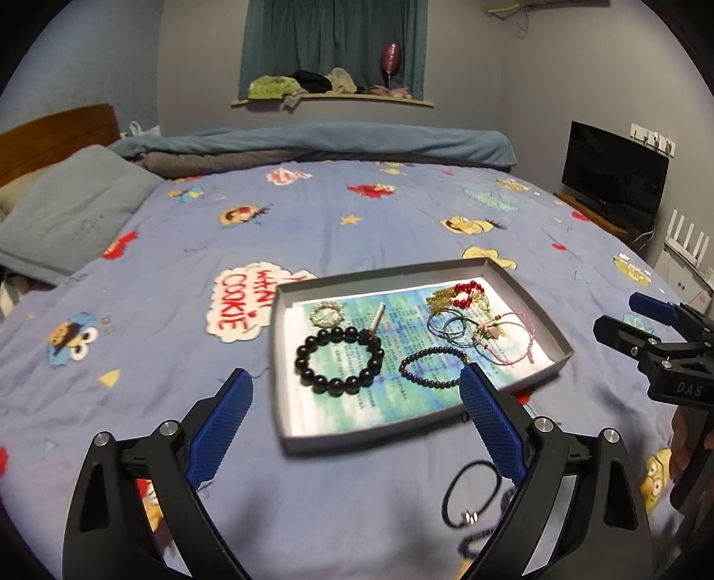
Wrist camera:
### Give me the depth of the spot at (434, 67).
About 162.3 cm

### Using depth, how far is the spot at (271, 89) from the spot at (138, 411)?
About 215.5 cm

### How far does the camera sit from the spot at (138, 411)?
About 19.1 cm

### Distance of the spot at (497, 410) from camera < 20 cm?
Yes

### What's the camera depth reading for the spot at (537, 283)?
About 37.1 cm

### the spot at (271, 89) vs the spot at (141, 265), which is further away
The spot at (271, 89)

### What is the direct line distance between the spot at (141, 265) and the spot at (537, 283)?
About 67.7 cm

